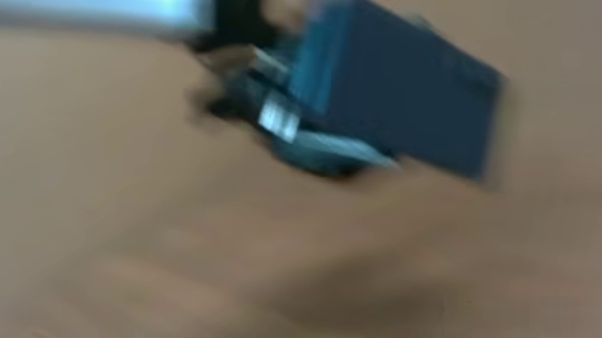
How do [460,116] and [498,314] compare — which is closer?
[460,116]

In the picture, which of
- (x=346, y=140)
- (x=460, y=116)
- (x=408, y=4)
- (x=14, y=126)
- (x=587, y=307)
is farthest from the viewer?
(x=14, y=126)

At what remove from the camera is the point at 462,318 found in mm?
487

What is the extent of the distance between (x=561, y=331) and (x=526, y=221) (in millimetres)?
174

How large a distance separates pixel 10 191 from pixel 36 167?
5.4cm

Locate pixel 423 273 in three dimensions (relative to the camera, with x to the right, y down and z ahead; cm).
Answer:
(11.2, 9.6, 57.0)

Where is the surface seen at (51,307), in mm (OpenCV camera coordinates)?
(-355, 197, 847)

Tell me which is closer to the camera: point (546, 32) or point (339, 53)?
point (339, 53)

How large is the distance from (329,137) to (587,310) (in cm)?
23.3

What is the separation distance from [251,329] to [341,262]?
4.85 inches

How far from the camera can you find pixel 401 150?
14.13 inches

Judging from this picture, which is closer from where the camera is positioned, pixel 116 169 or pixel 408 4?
pixel 408 4

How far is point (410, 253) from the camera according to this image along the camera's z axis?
613mm

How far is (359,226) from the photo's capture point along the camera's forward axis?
2.341ft

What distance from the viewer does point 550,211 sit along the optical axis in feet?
1.927

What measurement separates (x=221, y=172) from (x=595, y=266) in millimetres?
754

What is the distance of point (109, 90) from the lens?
999mm

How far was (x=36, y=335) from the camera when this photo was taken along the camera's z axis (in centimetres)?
77.1

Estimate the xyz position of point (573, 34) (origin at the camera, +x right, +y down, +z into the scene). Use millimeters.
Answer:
(285, -142, 649)

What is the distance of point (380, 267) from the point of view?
607mm

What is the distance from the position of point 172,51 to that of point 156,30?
65.4cm

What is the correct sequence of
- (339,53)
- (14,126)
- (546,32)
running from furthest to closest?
(14,126)
(546,32)
(339,53)

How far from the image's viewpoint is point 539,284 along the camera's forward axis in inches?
19.25
